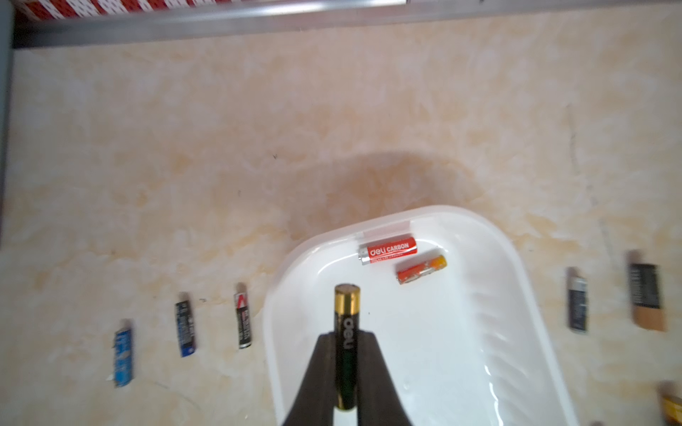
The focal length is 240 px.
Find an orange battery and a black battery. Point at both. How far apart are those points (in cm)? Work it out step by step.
Orange battery: at (406, 276), depth ≈ 20.5 cm
Black battery: at (576, 283), depth ≈ 20.6 cm
Offset in the image plane ≈ 14.7 cm
Depth offset = 20.6 - 20.5 = 0.1 cm
Straight-line distance = sqrt(offset in the image plane^2 + depth offset^2) = sqrt(14.7^2 + 0.1^2) = 14.7 cm
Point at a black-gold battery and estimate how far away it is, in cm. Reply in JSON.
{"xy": [346, 291], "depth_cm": 9.6}
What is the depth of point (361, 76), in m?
0.250
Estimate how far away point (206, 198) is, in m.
0.235
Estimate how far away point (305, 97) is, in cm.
24.9
